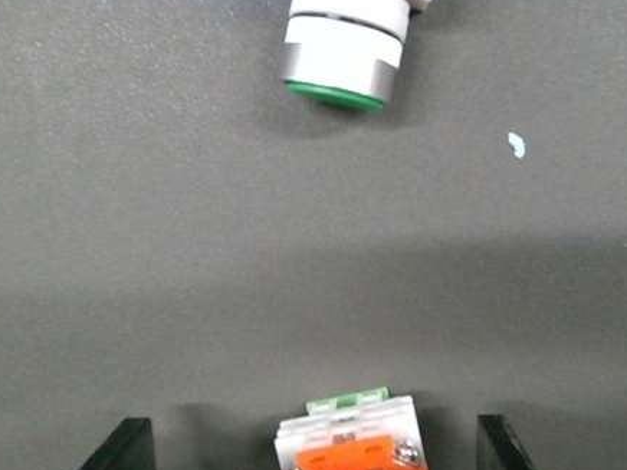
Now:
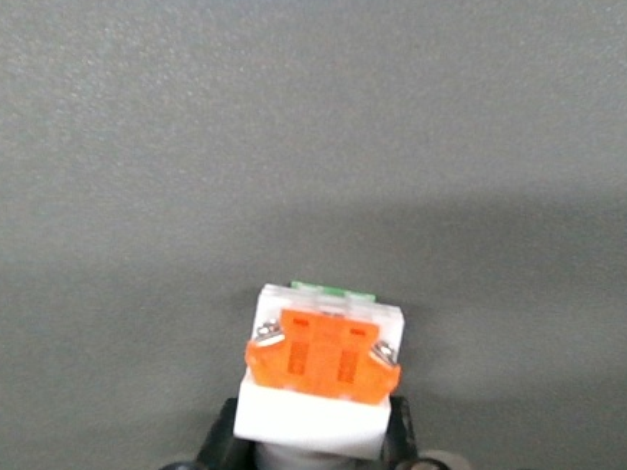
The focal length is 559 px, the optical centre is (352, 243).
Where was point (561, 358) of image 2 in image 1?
out of view
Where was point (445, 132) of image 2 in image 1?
out of view
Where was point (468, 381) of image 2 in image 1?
out of view
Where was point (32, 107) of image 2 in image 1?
out of view
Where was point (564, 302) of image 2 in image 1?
out of view
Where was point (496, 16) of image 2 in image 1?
out of view
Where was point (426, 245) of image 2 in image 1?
out of view
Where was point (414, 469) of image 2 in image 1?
on the gripper
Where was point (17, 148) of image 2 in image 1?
out of view
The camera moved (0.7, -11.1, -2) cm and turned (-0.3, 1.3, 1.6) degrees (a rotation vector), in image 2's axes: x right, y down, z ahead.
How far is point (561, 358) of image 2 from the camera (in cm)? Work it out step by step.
Match in image 1: out of view, so can't triangulate
Estimated depth ≈ 16.4 cm
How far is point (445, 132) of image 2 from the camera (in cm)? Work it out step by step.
Match in image 1: out of view, so can't triangulate
Estimated depth ≈ 15.3 cm
